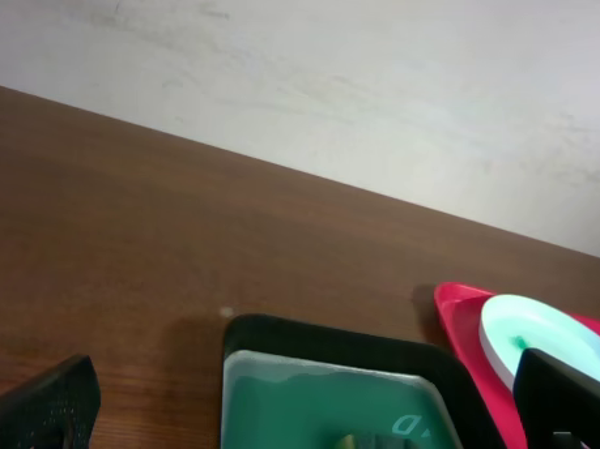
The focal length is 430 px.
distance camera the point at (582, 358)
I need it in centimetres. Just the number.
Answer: 46
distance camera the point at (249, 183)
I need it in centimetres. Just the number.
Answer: 56
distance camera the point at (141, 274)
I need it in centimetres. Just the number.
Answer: 35
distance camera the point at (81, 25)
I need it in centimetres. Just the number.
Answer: 53
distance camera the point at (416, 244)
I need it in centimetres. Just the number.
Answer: 57
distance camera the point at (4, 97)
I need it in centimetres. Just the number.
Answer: 53
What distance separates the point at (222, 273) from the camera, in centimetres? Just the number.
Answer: 39
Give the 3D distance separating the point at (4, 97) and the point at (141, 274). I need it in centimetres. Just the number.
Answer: 36
